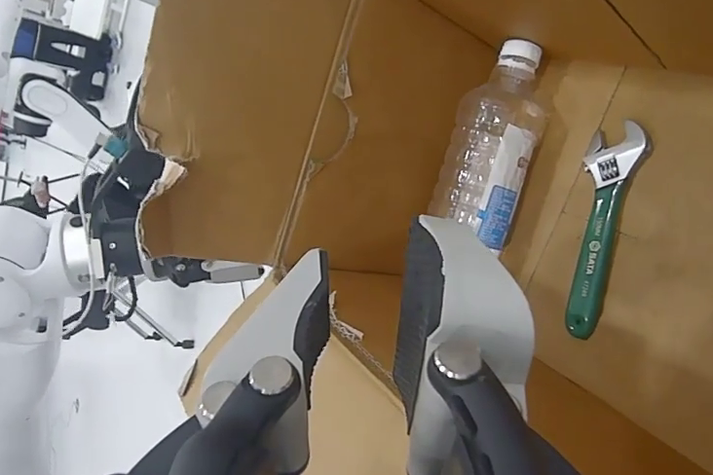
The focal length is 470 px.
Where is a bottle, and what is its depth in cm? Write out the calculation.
Pixel: (487, 151)
Opposite edges: (453, 127), (535, 154)
Size in the image = √((535 − 453)² + (154 − 127)²) = 86 px
True size ≈ 6.9 cm
Distance = focal length × true size / size in the image = 470 × 6.9 / 86 = 37.7 cm
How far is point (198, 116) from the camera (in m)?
0.299
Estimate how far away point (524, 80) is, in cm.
36.5
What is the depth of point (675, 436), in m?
0.289
